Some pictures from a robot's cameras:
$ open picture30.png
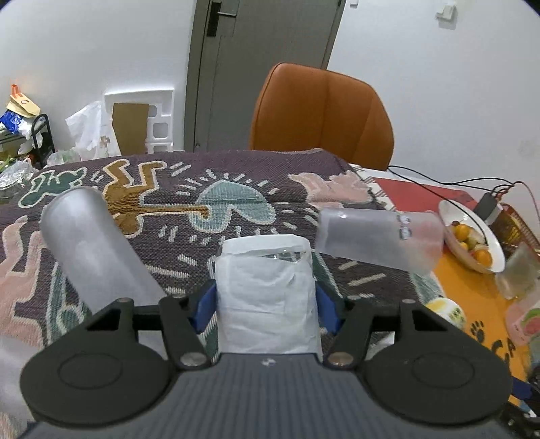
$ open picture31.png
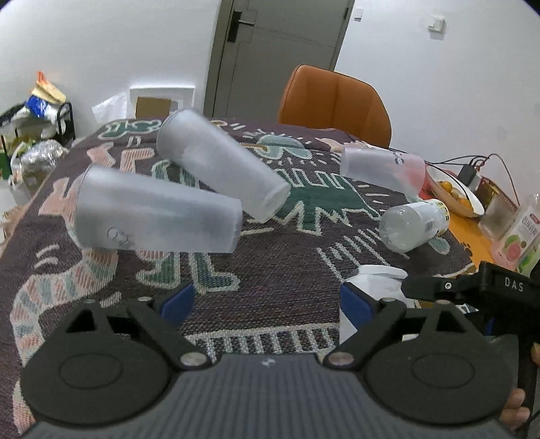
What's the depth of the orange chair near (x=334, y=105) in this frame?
813mm.
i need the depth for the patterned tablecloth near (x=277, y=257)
261mm.
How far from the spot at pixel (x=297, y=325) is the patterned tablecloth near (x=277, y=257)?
78mm.
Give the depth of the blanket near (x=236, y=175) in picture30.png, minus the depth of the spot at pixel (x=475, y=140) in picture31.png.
-293mm.
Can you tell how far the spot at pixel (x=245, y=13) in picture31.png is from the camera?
1140mm.
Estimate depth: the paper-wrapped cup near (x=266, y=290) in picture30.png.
120mm.
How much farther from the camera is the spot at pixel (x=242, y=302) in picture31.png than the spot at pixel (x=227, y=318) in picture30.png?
98mm.
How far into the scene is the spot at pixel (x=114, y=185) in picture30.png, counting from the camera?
310mm.
